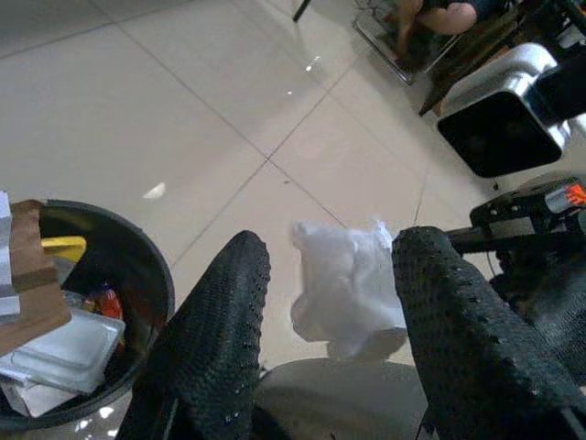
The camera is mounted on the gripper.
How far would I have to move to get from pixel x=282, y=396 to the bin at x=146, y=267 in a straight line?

Roughly 26.8 centimeters in a straight line.

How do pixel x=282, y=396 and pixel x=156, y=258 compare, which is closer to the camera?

Pixel x=282, y=396, by the look of it.

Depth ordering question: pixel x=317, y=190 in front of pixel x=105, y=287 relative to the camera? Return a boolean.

false

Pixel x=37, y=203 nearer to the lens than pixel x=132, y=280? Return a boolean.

true

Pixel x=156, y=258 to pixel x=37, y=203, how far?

Around 15.0 centimeters.

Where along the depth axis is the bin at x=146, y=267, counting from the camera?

Approximately 50.8 centimeters.

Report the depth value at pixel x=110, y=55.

Approximately 90.3 centimeters.

